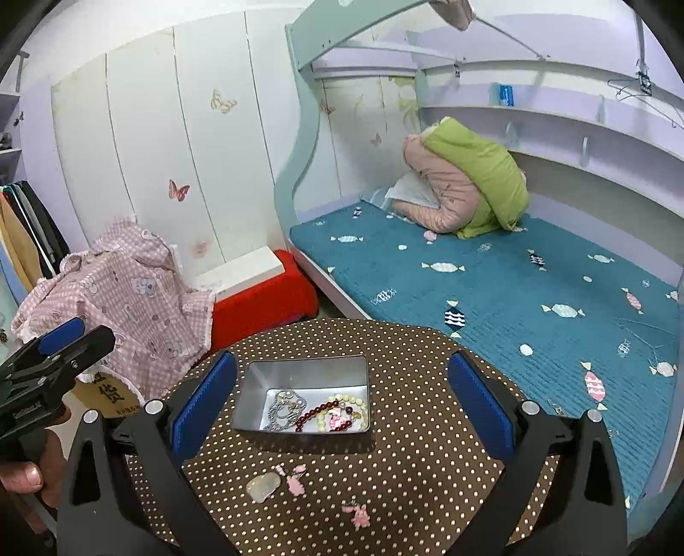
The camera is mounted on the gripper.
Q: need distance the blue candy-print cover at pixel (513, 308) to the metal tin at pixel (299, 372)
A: around 75.4 cm
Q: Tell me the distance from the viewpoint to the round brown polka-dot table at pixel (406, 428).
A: around 26.3 cm
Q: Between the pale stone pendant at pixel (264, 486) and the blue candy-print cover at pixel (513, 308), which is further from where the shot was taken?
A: the blue candy-print cover
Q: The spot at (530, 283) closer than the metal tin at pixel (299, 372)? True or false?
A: false
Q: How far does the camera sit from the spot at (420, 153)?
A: around 117.0 cm
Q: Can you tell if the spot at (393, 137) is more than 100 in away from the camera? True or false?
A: false
